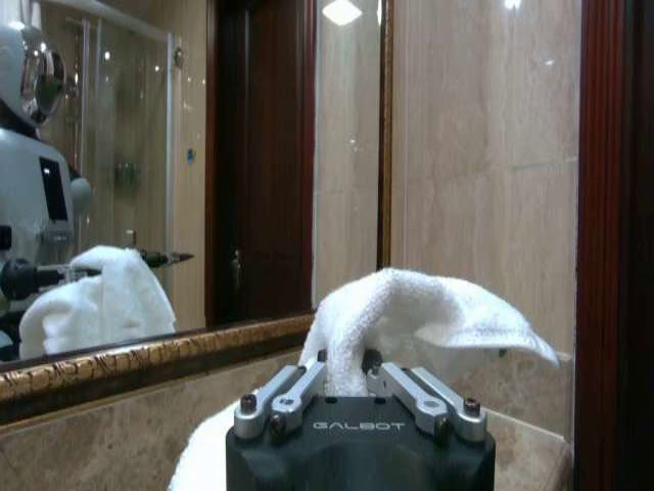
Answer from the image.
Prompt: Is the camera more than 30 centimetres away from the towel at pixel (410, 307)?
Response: no

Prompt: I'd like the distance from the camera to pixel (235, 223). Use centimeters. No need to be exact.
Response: 156 centimetres

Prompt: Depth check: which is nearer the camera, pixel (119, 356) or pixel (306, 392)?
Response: pixel (306, 392)

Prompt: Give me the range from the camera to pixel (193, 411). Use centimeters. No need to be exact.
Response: 47 centimetres

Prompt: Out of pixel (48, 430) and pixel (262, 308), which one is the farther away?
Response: pixel (262, 308)

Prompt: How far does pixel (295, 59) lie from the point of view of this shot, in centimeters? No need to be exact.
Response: 126 centimetres

